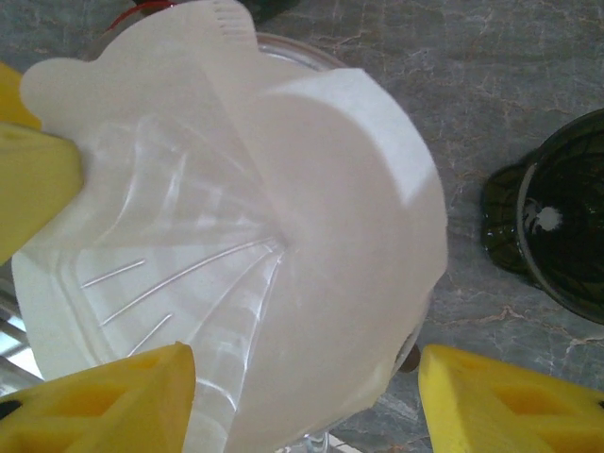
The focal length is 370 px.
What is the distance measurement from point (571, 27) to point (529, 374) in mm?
277

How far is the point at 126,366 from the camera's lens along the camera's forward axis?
76mm

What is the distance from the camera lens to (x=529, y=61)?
0.25 metres

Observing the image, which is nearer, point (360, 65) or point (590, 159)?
point (590, 159)

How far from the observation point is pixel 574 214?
0.798 ft

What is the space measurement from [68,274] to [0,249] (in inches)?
0.88

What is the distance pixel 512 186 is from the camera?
0.809 feet

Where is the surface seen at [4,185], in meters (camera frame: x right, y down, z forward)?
(-0.063, -0.008, 0.077)

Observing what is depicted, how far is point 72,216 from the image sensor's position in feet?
0.33

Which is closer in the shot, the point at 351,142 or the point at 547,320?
the point at 351,142

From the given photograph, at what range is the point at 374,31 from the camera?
270 mm

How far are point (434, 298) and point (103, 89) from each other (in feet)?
0.79

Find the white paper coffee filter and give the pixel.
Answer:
[320,217]

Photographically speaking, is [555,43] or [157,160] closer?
[157,160]

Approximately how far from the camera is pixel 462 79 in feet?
0.86

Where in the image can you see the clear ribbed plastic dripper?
[142,217]

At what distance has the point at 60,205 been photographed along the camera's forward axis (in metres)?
0.09

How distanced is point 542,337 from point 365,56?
236 millimetres

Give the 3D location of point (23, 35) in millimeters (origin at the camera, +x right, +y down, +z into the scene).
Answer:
(-245, -163, 317)
